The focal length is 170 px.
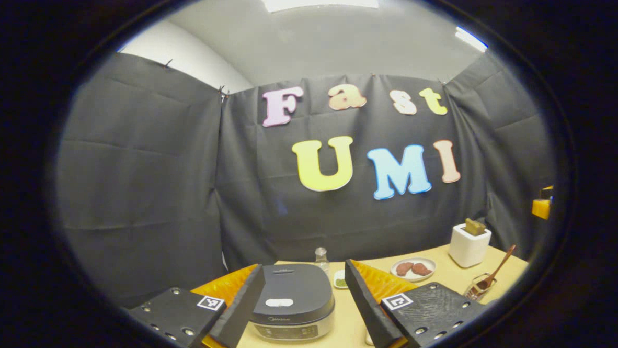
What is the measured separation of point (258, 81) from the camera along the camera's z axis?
2468mm

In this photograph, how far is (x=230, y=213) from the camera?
3.127 ft

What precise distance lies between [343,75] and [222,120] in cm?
99.3

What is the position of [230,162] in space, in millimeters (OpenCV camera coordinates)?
(-517, -89, 1012)

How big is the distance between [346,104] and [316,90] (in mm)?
253

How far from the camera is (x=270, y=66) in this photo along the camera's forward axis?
2128mm

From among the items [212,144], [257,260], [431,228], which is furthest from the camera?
[212,144]

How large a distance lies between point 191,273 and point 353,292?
0.956 m

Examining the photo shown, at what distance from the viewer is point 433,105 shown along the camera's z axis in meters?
0.882

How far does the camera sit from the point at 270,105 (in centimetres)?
107.2

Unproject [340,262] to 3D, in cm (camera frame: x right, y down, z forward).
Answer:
(17.9, 55.4, 79.5)

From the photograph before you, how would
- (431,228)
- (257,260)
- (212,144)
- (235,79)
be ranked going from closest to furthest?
1. (431,228)
2. (257,260)
3. (212,144)
4. (235,79)

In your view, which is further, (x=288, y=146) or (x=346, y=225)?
(x=288, y=146)

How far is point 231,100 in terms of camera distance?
113.5 centimetres

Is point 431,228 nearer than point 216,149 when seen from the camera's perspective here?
Yes

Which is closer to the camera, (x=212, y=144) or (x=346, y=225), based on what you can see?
(x=346, y=225)

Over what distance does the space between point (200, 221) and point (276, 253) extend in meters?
0.497

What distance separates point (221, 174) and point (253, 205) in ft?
1.097

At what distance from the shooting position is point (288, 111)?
40.92 inches

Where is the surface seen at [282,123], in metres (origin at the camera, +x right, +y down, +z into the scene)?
(-0.169, -0.369, 1.024)

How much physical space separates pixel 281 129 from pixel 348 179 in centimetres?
53.9

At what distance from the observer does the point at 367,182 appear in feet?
2.847

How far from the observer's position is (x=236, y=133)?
1061 millimetres
